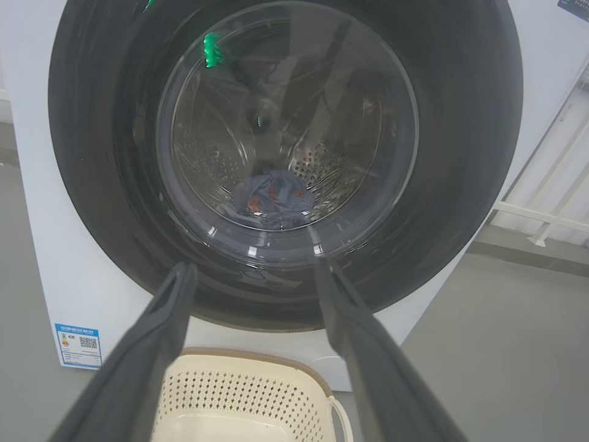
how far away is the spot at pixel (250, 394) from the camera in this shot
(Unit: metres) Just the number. 0.478
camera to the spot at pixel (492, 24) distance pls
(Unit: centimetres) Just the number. 24.3
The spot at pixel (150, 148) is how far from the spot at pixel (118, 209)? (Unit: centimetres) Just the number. 7.3
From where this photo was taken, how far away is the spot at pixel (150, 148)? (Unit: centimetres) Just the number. 30.0
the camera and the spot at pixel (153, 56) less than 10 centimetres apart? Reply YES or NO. NO
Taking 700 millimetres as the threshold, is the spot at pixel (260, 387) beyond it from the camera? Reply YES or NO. NO
